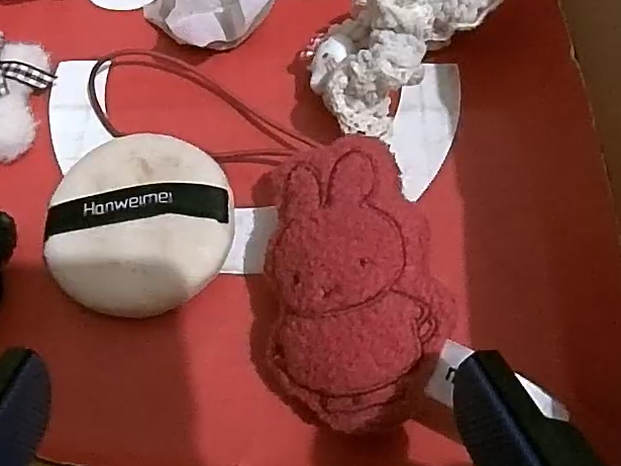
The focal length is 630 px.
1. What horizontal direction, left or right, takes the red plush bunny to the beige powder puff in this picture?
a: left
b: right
a
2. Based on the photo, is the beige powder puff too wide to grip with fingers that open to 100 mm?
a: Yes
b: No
b
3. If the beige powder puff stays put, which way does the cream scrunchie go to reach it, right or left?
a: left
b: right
a
